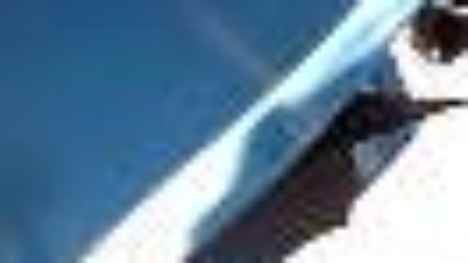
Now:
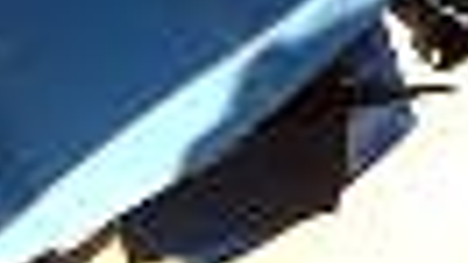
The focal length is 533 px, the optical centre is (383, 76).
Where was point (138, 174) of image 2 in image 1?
[150, 251]
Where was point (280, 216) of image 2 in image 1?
[291, 233]
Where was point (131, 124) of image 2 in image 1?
[140, 202]
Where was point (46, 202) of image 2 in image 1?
out of view
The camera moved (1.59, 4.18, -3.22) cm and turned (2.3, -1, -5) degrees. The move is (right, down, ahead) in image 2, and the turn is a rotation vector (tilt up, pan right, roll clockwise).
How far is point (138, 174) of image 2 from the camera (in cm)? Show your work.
In image 1: (150, 251)
Lens distortion: too large to triangulate
Estimated depth ≈ 33.1 cm
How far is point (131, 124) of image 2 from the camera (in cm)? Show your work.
In image 1: (140, 202)
Lens distortion: too large to triangulate
Estimated depth ≈ 31.3 cm
